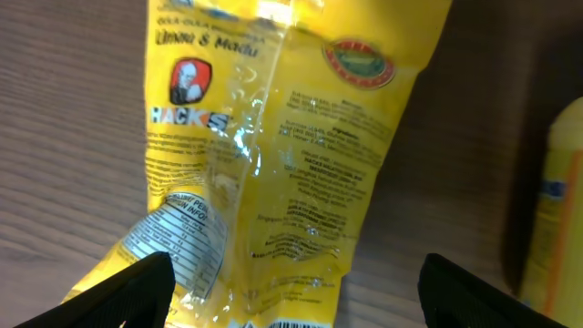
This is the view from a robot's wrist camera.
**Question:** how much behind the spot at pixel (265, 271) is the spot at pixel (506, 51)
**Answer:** around 0.9 in

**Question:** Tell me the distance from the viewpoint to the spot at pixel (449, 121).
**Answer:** around 4.9 in

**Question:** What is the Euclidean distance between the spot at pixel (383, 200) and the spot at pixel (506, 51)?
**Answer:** around 3.1 in

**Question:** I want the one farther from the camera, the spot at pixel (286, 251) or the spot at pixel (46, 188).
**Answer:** the spot at pixel (46, 188)

